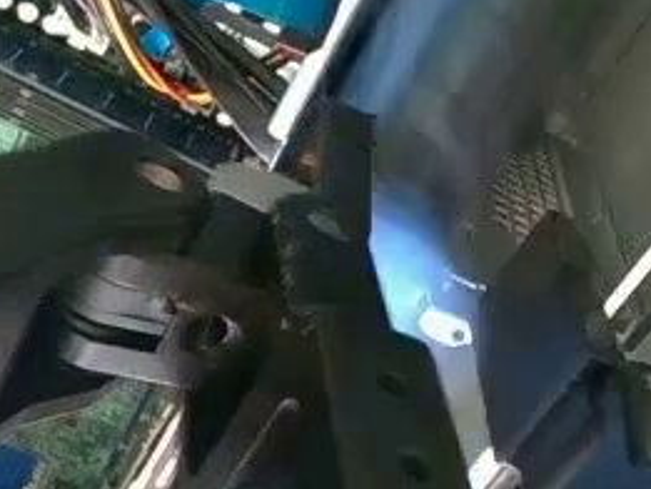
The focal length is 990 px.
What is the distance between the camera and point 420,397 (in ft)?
0.292

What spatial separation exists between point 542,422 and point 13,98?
26.5cm

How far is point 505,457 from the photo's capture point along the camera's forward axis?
0.407 ft

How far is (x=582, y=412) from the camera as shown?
11.7cm

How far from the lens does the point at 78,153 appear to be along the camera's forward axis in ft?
0.349

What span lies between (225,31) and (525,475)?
19.9cm

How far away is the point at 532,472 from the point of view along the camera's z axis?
0.119 metres

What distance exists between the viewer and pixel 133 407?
42.5 centimetres

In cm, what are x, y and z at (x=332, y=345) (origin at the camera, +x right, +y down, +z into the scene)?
(0.1, 0.9, 9.1)

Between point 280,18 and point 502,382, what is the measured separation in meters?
0.064

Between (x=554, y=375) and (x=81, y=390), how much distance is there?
0.058 m

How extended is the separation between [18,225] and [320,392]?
3.2 centimetres

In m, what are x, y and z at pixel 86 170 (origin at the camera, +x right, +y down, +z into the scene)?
(-0.025, -0.008, 0.104)

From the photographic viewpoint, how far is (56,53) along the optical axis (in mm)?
336

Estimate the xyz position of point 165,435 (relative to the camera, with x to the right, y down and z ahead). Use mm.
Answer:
(-55, 66, 343)

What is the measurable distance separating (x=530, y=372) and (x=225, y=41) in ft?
0.608

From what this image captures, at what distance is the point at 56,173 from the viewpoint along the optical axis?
10.1 centimetres

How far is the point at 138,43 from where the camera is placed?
0.980 ft
